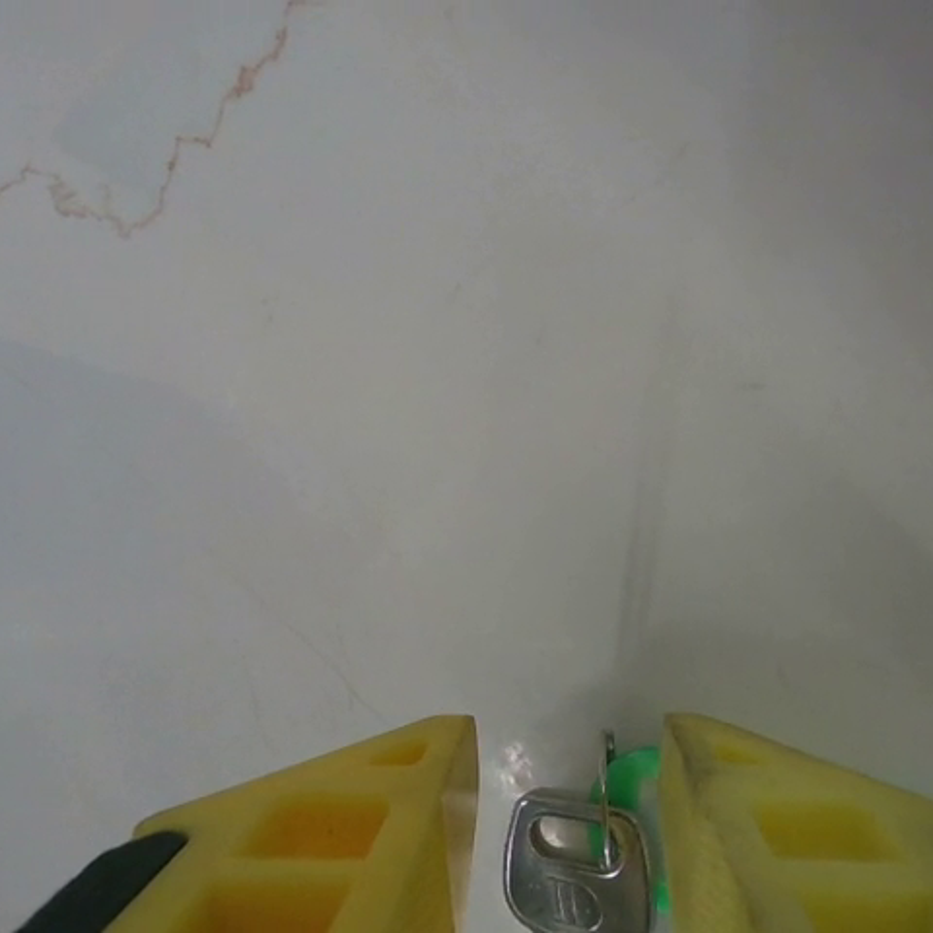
- tool-frame up/down offset to the green tag at x=634, y=788: down 2 centimetres
- hand move to the silver key at x=564, y=875: left 0 centimetres / down 3 centimetres / forward 1 centimetre
- the green tag at x=634, y=788 left-right relation to gripper: right
- the green tag at x=634, y=788 offset from the fingertips along pointing direction: 1 centimetre
